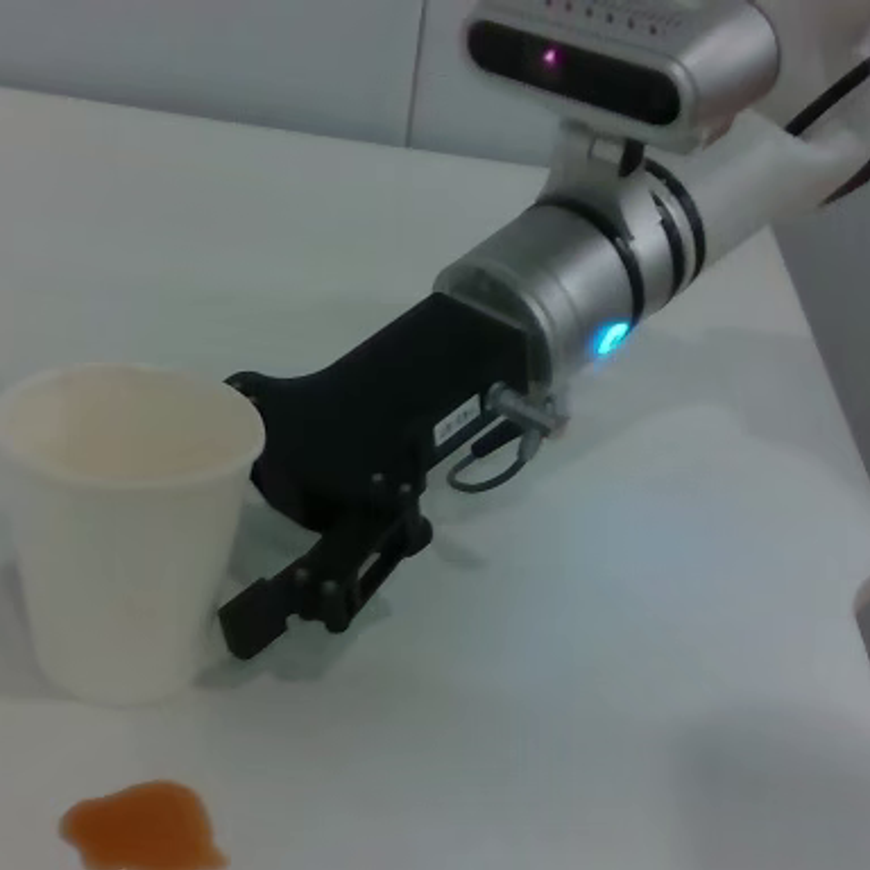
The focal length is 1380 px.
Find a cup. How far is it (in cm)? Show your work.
Location: (123, 533)
Endpoints: (125, 365), (125, 703)
Size in the image = 703 - 365 = 338 px
True size ≈ 9.9 cm
Depth = focal length × true size / size in the image = 1380 × 9.9 / 338 = 40.4 cm
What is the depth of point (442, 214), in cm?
78.0
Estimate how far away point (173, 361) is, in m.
0.590
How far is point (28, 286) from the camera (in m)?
0.636
